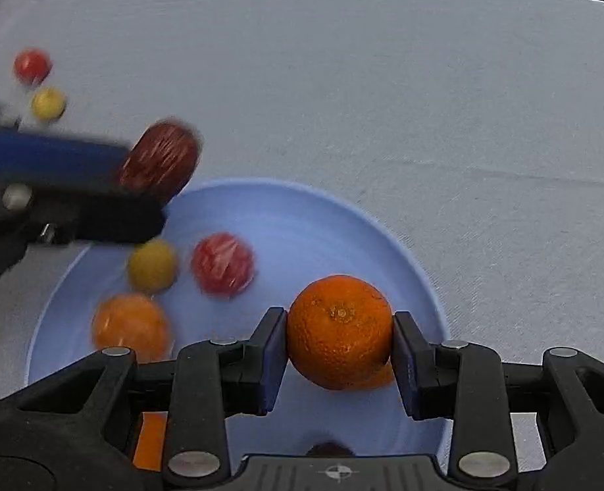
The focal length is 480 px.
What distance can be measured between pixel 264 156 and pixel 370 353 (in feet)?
0.60

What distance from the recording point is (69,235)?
124mm

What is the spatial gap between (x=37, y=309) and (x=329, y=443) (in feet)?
0.60

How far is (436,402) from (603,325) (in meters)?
0.16

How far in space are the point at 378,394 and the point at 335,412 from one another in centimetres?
2.0

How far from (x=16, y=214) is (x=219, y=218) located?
15.5 centimetres

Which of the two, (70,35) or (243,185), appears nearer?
(243,185)

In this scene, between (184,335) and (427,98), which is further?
(427,98)

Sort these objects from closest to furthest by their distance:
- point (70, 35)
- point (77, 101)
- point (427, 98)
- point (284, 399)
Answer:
point (284, 399), point (427, 98), point (77, 101), point (70, 35)

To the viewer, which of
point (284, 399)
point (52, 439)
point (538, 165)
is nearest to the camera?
point (52, 439)

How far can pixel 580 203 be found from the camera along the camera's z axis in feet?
0.81

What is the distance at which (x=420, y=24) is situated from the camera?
340 mm

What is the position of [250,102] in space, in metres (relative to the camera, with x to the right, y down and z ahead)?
(-0.035, -0.095, 0.320)

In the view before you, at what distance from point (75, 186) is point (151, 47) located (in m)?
0.29

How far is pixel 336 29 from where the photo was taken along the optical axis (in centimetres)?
34.8

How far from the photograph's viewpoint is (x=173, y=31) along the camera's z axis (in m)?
0.38

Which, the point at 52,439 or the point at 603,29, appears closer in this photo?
the point at 52,439

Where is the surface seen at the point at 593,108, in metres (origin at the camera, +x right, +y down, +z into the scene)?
(0.192, -0.088, 0.279)

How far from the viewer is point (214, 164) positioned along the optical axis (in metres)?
0.30

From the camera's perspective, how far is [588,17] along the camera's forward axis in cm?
32.4

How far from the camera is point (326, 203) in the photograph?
239 mm

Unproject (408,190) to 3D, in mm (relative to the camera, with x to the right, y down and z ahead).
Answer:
(59, -30, 268)

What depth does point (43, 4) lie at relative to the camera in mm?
447
